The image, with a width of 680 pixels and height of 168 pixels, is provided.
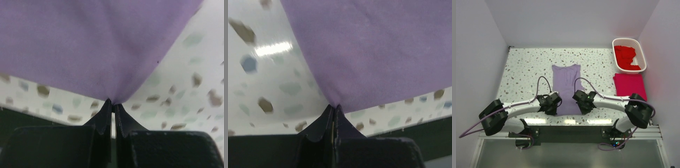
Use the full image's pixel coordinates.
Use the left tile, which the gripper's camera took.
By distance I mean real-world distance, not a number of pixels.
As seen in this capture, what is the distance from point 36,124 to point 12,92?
5.8 cm

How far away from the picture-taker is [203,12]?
0.10m

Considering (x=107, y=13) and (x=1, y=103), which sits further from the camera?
(x=1, y=103)

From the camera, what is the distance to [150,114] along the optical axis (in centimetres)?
17.2

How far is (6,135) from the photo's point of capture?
0.691 feet

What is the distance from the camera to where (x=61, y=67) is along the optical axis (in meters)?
0.13

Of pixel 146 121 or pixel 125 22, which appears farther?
pixel 146 121

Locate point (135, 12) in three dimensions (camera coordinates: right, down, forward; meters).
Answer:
(0.015, -0.054, 0.100)

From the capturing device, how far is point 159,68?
0.13 meters

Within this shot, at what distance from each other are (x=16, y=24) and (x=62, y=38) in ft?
0.12

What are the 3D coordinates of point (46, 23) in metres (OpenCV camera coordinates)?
(-0.054, -0.049, 0.107)

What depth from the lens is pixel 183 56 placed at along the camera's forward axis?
0.12 m

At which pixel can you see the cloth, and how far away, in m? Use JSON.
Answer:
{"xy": [87, 45], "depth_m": 0.118}

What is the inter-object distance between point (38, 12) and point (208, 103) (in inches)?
7.41

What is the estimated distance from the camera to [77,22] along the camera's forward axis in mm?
106

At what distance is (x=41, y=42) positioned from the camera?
0.12m

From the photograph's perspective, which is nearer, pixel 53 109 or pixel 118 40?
pixel 118 40

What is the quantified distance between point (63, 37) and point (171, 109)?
0.14m
